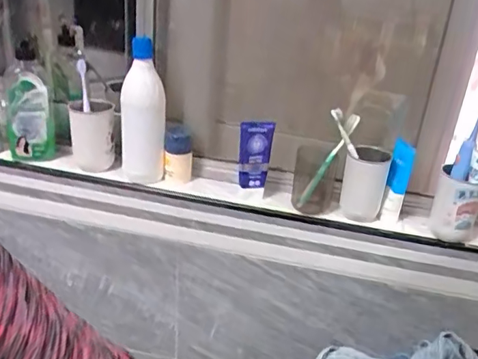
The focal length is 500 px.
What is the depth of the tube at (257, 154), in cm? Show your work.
Opposite edges: (258, 121), (254, 188)
True size ≈ 12.5 cm
Size in the image = √((258 - 254)² + (188 - 121)²) = 67 px
Distance from the camera = focal length × true size / size in the image = 500 × 12.5 / 67 = 93.3 cm
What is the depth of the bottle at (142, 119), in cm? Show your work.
Opposite edges: (142, 36), (142, 183)
True size ≈ 26.7 cm
Size in the image = 183 - 36 = 147 px
Distance from the camera = focal length × true size / size in the image = 500 × 26.7 / 147 = 90.8 cm
